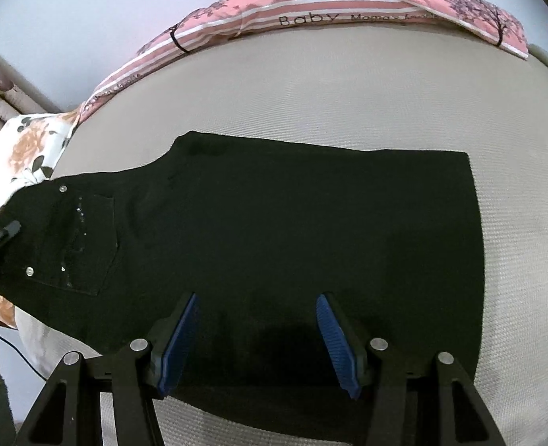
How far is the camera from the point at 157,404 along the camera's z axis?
153 millimetres

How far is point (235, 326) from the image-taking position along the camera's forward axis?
15.3cm

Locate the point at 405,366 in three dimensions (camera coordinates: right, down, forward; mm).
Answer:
(44, 45, 61)

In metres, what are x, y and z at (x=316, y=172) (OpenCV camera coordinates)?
(0.033, -0.038, 0.183)

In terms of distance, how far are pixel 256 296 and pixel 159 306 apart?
0.083 metres

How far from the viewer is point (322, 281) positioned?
151 millimetres

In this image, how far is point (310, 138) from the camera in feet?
0.707

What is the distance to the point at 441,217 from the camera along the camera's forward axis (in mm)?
141

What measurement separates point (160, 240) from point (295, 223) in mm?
118

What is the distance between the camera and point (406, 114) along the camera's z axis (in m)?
0.198

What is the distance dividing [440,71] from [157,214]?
36.2cm

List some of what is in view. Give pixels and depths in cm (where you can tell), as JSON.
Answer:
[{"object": "beige mattress", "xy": [359, 102], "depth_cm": 21.7}, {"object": "black pants", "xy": [279, 250], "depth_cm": 16.7}, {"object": "pink striped cover", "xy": [339, 7]}, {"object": "floral pillow", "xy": [13, 166]}]

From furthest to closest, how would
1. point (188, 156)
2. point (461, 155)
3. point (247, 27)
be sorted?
point (247, 27) > point (188, 156) > point (461, 155)

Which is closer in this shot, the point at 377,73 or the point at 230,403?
the point at 230,403

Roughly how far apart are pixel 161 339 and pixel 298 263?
103mm

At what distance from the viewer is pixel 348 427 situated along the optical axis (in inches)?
4.23

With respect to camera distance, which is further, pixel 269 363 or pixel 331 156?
pixel 331 156

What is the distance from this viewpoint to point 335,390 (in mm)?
120
